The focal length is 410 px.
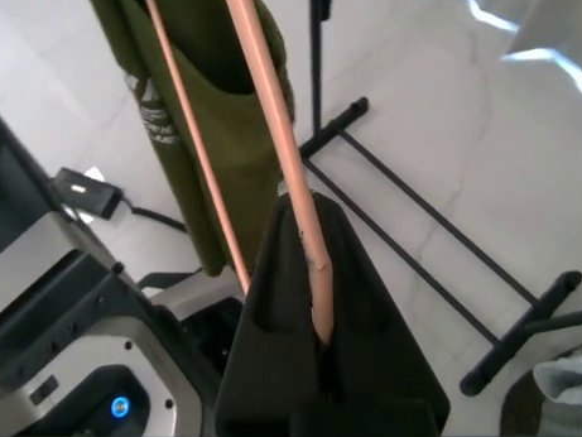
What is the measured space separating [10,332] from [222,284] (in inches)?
19.03

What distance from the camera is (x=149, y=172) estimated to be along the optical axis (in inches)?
48.29

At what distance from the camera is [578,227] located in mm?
1112

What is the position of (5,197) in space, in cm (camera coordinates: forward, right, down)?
(40.0, -29.4, -2.2)

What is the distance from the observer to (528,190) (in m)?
1.158

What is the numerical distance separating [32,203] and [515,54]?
4.658 ft

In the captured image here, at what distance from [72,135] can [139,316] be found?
1.147 m

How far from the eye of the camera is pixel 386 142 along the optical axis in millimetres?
1239

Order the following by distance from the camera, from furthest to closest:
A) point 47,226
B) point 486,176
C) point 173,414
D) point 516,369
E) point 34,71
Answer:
point 34,71, point 486,176, point 516,369, point 47,226, point 173,414

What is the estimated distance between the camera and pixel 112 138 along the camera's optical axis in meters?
1.283

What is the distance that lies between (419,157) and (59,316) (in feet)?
3.488

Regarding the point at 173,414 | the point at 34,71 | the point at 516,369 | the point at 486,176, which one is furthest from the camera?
the point at 34,71

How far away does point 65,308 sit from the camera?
37.5 cm

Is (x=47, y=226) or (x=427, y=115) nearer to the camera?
(x=47, y=226)

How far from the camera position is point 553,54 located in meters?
1.281

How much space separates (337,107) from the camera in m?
1.295

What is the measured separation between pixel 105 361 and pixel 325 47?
128.7 cm

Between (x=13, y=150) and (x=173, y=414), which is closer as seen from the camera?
(x=173, y=414)

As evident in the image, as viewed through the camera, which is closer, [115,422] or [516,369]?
[115,422]

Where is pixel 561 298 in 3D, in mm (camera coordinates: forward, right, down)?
(1011, 648, 193)

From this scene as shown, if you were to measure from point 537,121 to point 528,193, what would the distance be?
24.2cm

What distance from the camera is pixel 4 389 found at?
35.6cm

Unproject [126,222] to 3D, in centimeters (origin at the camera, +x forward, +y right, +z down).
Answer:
(117.3, -48.4, 1.2)
